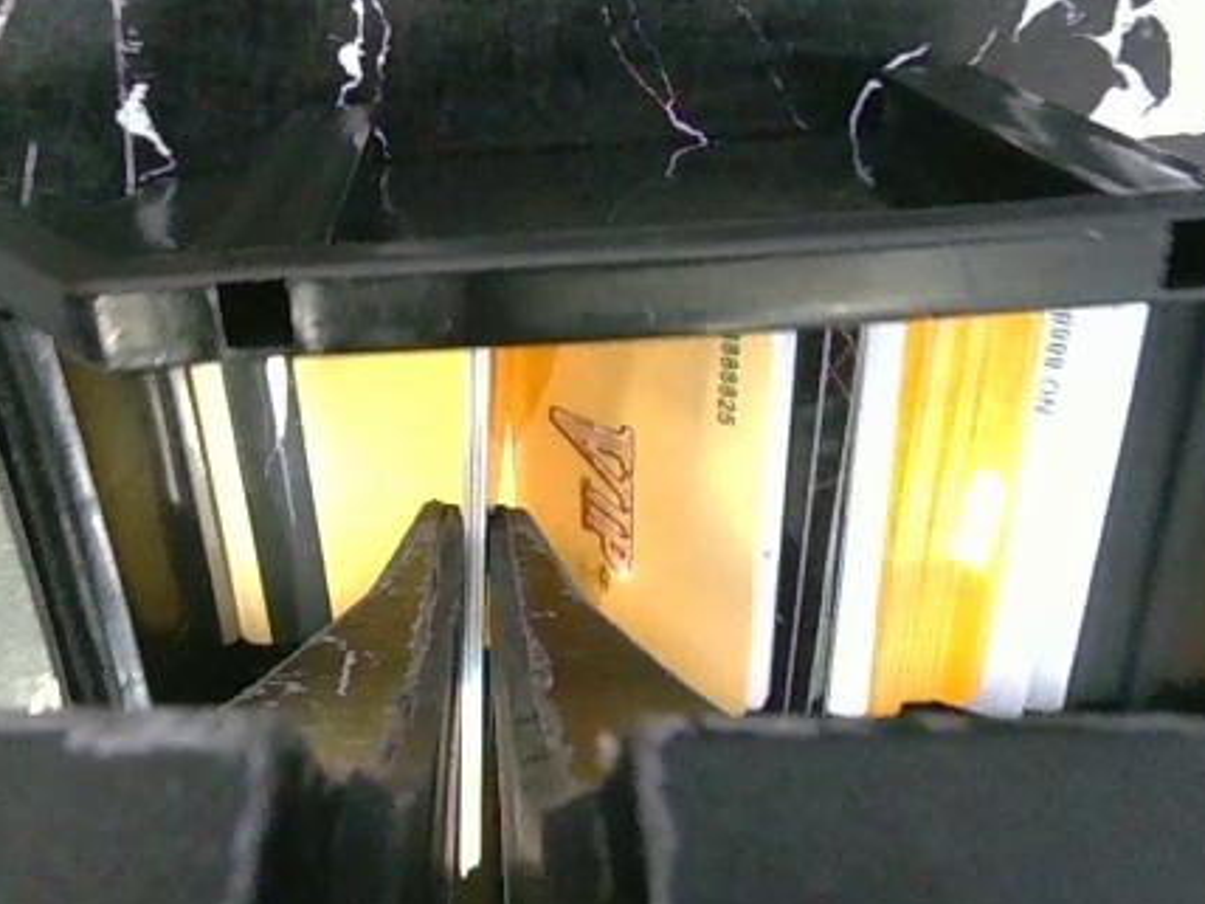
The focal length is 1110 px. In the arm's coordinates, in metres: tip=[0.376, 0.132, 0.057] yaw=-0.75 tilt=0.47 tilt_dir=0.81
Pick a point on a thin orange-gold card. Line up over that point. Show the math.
Thin orange-gold card: pixel (646, 449)
Where the gripper would land: (480, 391)
Error right in the picture ≈ 0.024 m
Error up in the picture ≈ 0.003 m
Picture right, in the arm's axes = (cos(yaw), sin(yaw)) = (cos(-0.75), sin(-0.75)) = (0.732, -0.682)
Picture up, in the arm's axes = (-sin(yaw), cos(yaw)) = (0.682, 0.732)
Move = error right × picture right + error up × picture up = 0.024 × (0.732, -0.682) + 0.003 × (0.682, 0.732) = (0.020, -0.014) m
Goal = tip + move = (0.376, 0.132) + (0.020, -0.014) = (0.396, 0.118) m
Distance to move = √(0.020² + (-0.014)²) = 0.024 m
Lined up already (within 0.02 m)? 0.024 ≥ 0.02, so no
